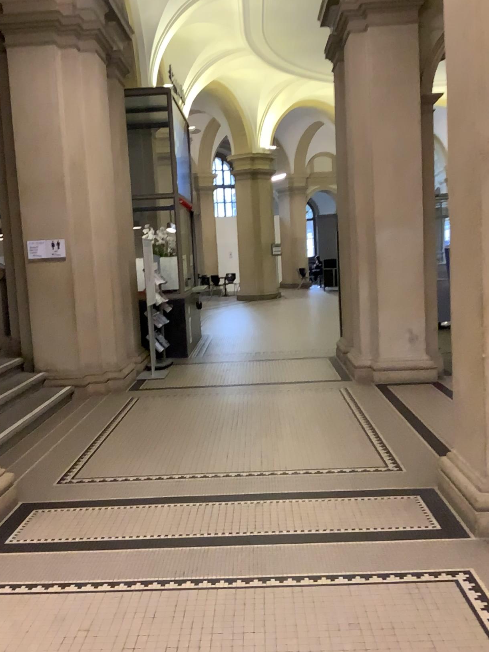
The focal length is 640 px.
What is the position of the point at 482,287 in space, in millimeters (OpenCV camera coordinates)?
(1263, -206, 3402)

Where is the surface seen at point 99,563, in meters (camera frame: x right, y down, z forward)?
(-0.74, 1.21, 3.29)

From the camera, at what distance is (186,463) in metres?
4.65

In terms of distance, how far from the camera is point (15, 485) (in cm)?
429

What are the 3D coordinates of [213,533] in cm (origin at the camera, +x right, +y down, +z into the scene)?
(-18, 115, 358)

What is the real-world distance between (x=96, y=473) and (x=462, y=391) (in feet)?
8.35

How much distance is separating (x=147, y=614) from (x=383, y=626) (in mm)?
1004

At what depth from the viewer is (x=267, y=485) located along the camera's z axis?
4221mm

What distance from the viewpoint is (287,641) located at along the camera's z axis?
2.57 m

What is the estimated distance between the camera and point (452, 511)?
145 inches

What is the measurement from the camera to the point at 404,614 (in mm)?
2721

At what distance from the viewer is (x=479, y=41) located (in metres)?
3.23

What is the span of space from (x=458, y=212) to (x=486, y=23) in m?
0.95

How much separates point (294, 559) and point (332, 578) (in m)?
0.26

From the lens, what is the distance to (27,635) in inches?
105

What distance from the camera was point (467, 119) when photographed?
10.9 ft
